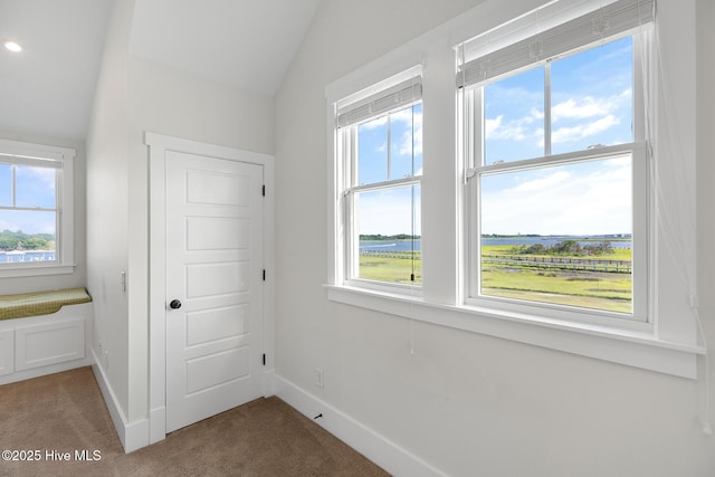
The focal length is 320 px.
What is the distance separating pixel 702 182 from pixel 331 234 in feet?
5.92

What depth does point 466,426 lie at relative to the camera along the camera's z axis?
5.16 feet

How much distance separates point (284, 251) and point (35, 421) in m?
2.23

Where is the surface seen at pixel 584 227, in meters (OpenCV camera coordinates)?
(0.92, -0.05, 1.31)

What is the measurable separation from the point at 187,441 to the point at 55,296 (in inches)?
103

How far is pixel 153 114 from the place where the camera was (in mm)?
2219

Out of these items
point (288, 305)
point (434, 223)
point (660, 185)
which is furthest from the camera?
point (288, 305)

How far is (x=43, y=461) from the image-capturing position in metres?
2.00

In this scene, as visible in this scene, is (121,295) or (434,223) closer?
(434,223)

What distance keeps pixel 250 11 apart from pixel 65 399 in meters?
3.50

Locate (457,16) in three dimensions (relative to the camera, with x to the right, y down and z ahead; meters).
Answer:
(0.49, -1.08, 1.57)

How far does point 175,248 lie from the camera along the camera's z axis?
7.61 ft

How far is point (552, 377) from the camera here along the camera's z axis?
129 centimetres

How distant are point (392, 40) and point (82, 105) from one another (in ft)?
11.7

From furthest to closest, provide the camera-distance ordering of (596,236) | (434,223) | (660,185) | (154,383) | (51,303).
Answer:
(51,303)
(154,383)
(434,223)
(596,236)
(660,185)

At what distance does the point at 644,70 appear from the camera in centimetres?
114

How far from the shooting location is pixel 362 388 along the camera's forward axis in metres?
2.08

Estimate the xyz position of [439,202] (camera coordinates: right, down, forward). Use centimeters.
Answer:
(43, -19, 167)

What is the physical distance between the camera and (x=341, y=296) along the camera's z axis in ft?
7.25

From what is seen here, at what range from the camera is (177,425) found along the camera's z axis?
91.0 inches

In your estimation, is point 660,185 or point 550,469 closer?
point 660,185

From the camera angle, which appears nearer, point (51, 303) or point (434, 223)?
point (434, 223)

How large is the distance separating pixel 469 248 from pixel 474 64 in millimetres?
891
